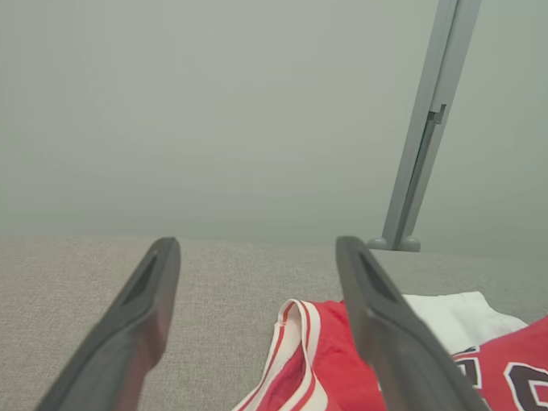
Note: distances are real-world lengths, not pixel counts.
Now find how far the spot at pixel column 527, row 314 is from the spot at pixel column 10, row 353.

43.1cm

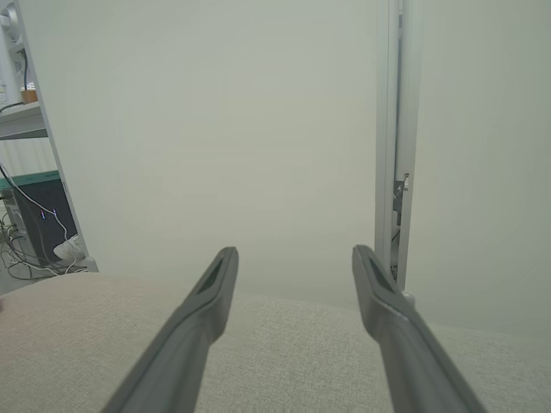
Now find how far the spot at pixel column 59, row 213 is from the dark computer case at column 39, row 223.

8.9cm

